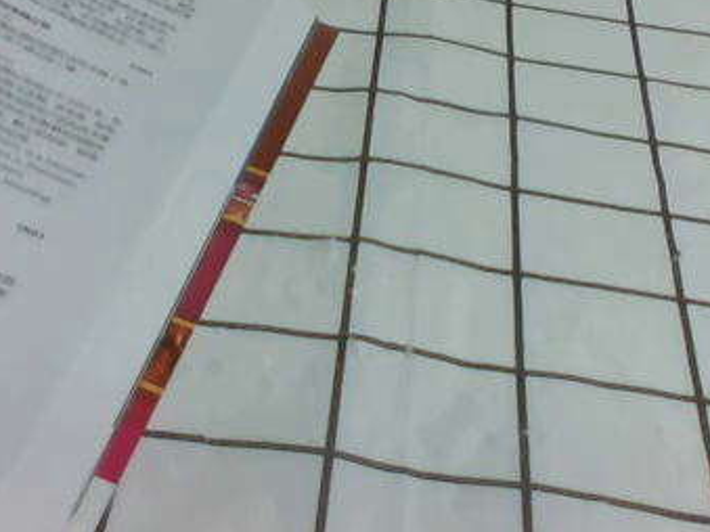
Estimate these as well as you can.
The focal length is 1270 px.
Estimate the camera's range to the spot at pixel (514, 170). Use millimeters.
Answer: 400 mm.
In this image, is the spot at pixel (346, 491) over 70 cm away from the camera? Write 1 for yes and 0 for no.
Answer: 0
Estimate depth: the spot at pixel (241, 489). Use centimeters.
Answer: 29.2 cm.
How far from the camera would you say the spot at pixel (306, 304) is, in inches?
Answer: 13.4 in.
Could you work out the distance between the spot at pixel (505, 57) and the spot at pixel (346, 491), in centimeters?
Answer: 20.5 cm.
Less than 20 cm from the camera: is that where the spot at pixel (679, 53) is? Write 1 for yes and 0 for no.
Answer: 0
